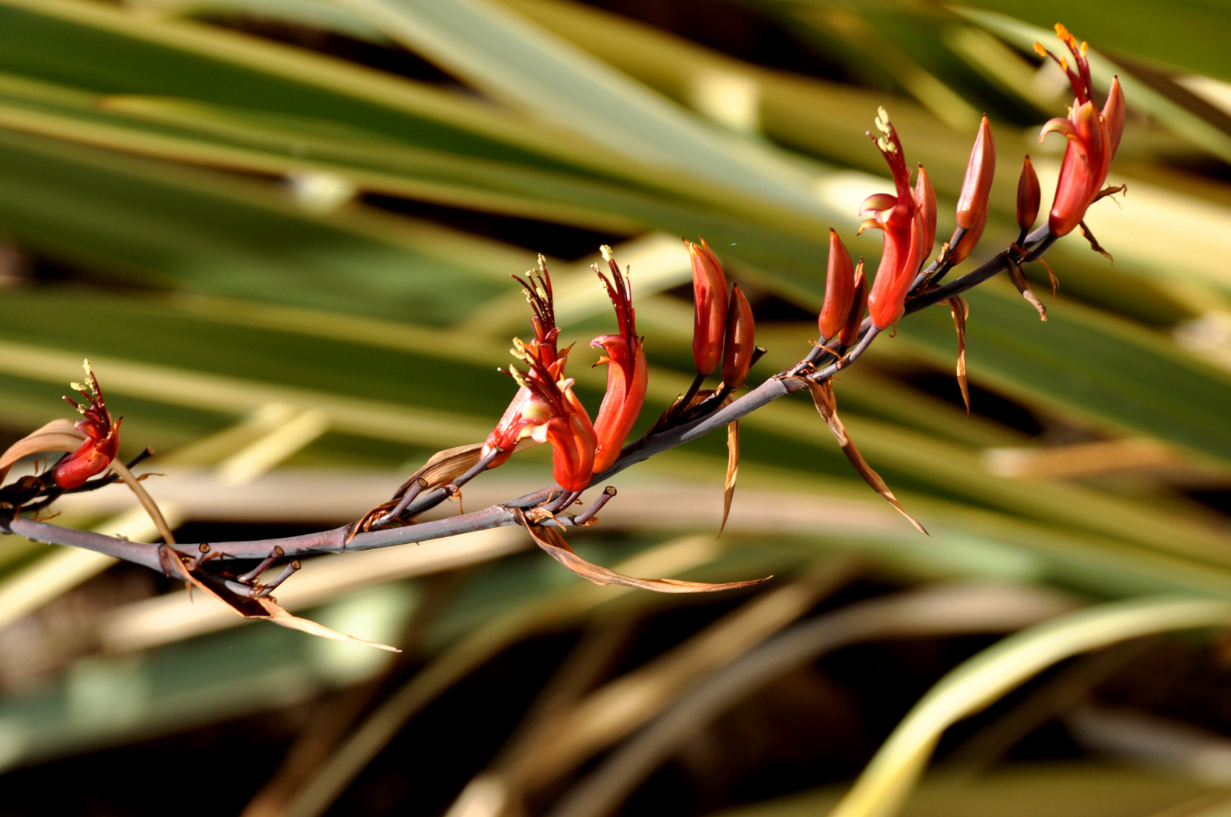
<question>The red tubular flower at (619, 369): how wide? (in mm)</question>
<answer>11mm</answer>
<question>How long is the dried leaf sheath at (611, 575) physically?
a. 16mm
b. 48mm
c. 28mm</question>
<answer>b. 48mm</answer>
<question>What's the z-distance of the flower bud at (708, 306) from the camera?
a. 444mm
b. 259mm</question>
<answer>b. 259mm</answer>
<question>The red tubular flower at (619, 369) — real length?
a. 75mm
b. 46mm
c. 28mm</question>
<answer>b. 46mm</answer>
<question>How long is the flower bud at (708, 306) from one end to the other? (in mm)</question>
<answer>29mm</answer>
<question>How far from the camera would you say the red tubular flower at (619, 369) is?
a. 2471mm
b. 1156mm
c. 253mm
d. 540mm</question>
<answer>c. 253mm</answer>
